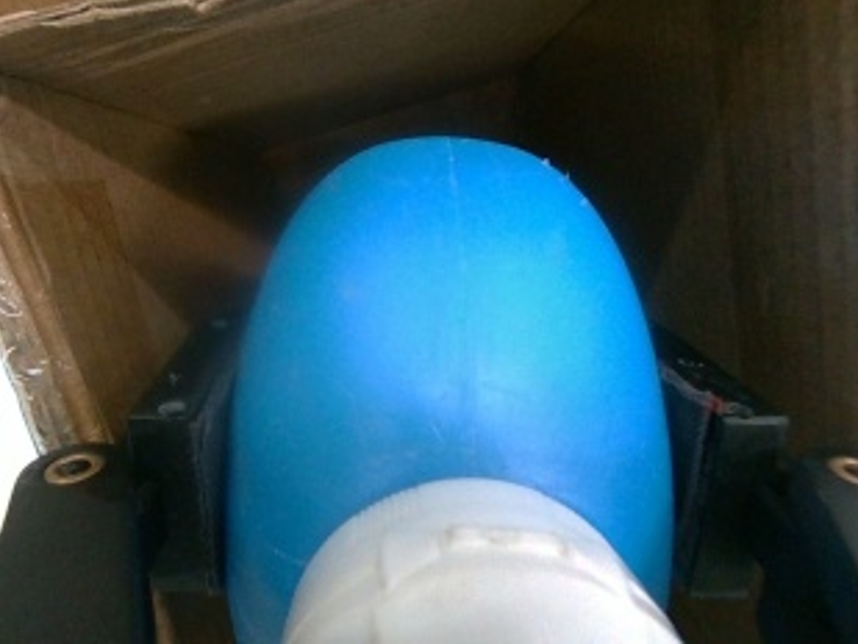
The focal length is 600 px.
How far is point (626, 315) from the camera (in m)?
0.079
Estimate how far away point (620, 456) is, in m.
0.072
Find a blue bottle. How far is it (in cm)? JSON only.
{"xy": [445, 359], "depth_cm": 7.0}
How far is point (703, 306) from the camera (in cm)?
8.9
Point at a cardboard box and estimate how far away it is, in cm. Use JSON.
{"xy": [148, 106], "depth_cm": 10.4}
